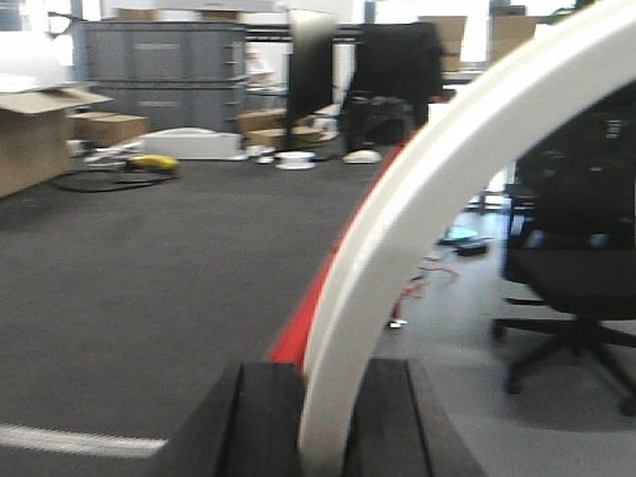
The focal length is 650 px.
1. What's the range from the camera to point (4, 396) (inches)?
29.5
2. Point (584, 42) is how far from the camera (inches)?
3.3
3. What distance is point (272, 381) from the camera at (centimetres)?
10.7
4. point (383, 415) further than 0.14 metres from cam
No.
